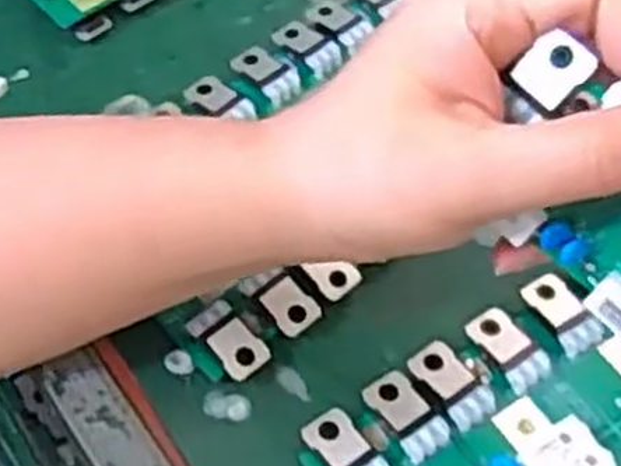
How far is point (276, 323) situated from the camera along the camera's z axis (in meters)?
0.354

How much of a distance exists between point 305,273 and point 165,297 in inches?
2.52

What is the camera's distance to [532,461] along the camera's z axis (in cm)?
34.0

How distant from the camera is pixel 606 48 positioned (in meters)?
0.269

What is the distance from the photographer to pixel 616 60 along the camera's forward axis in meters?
0.269

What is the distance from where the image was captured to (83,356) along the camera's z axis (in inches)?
13.28

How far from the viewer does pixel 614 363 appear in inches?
14.45

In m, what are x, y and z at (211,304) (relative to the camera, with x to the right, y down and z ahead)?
(-0.034, 0.024, 0.352)

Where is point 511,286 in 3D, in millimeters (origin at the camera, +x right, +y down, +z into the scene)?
(68, 17, 372)

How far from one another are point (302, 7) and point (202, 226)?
19.1cm

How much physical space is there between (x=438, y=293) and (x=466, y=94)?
0.118 meters

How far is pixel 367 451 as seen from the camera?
0.331 metres

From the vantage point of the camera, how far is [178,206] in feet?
0.966

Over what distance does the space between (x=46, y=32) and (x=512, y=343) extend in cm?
22.3

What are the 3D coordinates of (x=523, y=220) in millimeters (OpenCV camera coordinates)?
(56, -4, 285)

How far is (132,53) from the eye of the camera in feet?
1.415

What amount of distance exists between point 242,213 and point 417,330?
102 millimetres
